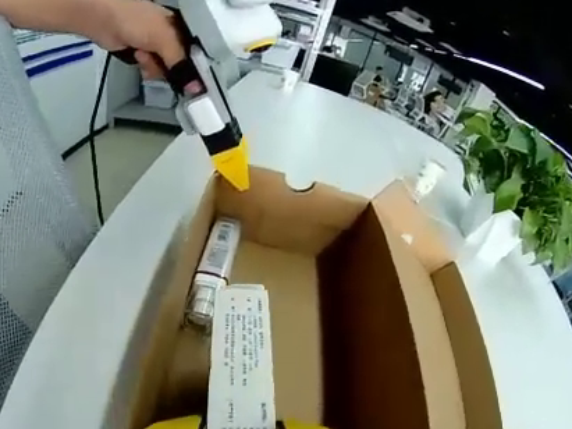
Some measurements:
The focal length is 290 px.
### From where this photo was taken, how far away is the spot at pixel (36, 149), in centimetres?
19.5 centimetres

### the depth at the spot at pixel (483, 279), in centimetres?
47.0 centimetres

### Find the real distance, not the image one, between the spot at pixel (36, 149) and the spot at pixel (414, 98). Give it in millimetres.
6875 millimetres

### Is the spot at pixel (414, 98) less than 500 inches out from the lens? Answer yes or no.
yes

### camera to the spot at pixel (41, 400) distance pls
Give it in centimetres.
12.1 centimetres

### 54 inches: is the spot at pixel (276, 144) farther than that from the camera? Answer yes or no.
no

